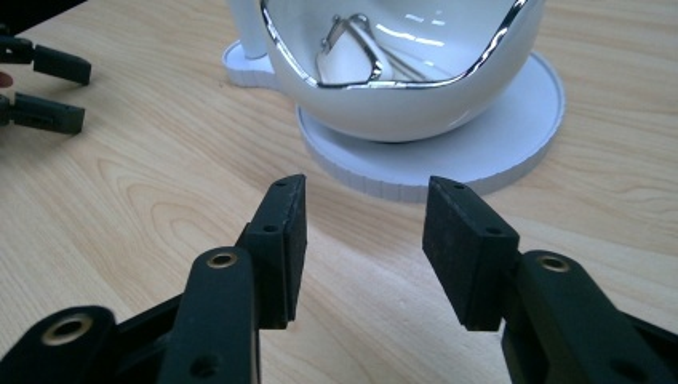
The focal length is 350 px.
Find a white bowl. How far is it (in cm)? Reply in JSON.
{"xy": [394, 68], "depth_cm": 18.1}
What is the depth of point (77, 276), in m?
0.192
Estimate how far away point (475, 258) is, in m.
0.074
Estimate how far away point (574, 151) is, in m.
0.198
